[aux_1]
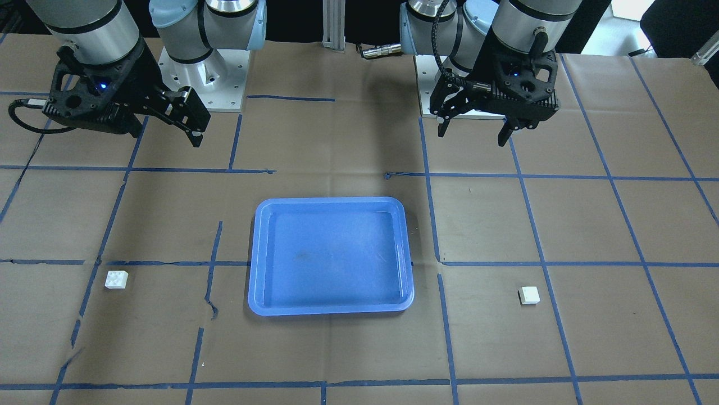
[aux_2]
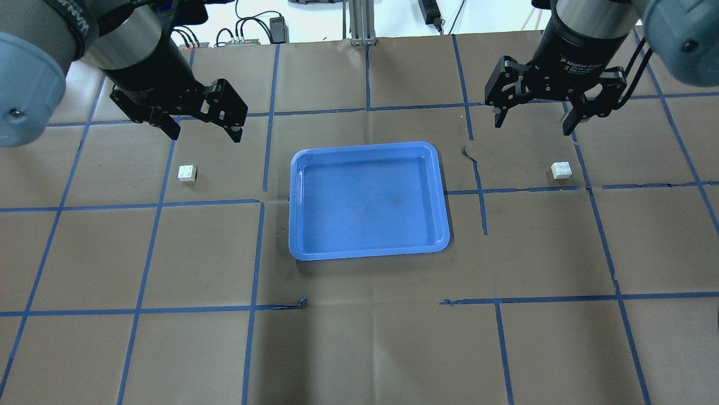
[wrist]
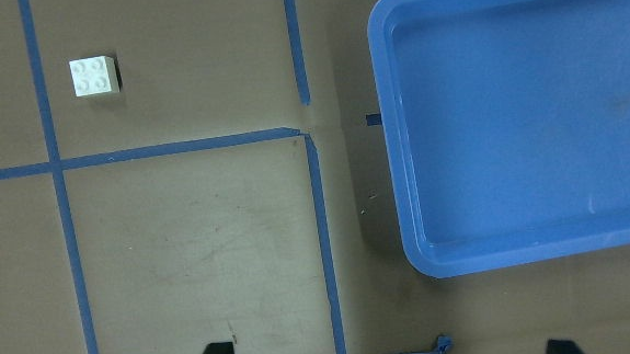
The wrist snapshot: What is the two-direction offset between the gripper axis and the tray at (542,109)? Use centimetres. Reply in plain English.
In the wrist camera view, aligning the jaws with the tray at (542,109) takes a move of 17.2 cm to the right and 7.5 cm up.

